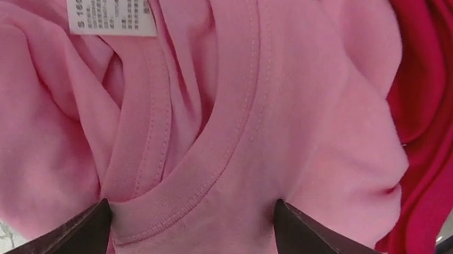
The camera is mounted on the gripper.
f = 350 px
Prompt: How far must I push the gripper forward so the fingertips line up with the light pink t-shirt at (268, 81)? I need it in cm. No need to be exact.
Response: 3 centimetres.

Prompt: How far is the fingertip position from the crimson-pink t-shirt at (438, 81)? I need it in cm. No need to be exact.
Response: 13 centimetres.

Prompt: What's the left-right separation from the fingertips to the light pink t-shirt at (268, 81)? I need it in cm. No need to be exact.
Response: 3 centimetres to the right.

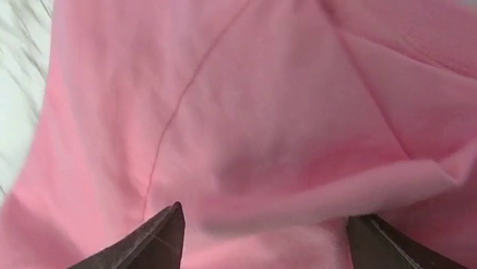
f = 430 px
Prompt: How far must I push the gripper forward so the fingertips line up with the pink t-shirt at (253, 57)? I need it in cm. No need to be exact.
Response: 4 centimetres.

